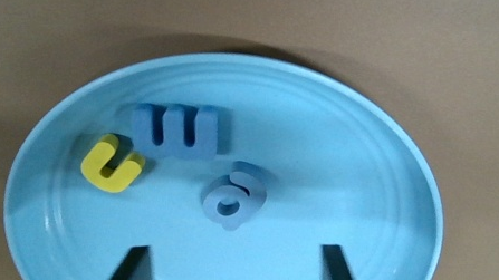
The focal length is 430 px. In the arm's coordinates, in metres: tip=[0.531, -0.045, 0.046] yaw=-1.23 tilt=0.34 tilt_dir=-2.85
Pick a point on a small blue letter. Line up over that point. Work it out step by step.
Small blue letter: pixel (233, 199)
Spot straight below the gripper: (241, 190)
Error right in the image: about -0.004 m
Error up in the image: about -0.009 m
Image right, in the arm's axes = (cos(yaw), sin(yaw)) = (cos(-1.23), sin(-1.23)) = (0.334, -0.942)
Image up, in the arm's axes = (-sin(yaw), cos(yaw)) = (0.942, 0.334)
Move = error right * image right + error up * image up = -0.004 * (0.334, -0.942) + (-0.009) * (0.942, 0.334) = (-0.010, 0.001) m
Target = tip + move = (0.531, -0.045) + (-0.010, 0.001) = (0.521, -0.044) m
Length of the move = sqrt((-0.010)^2 + 0.001^2) = 0.010 m
Already lined up (within 0.02 m)? 0.010 < 0.02, so yes
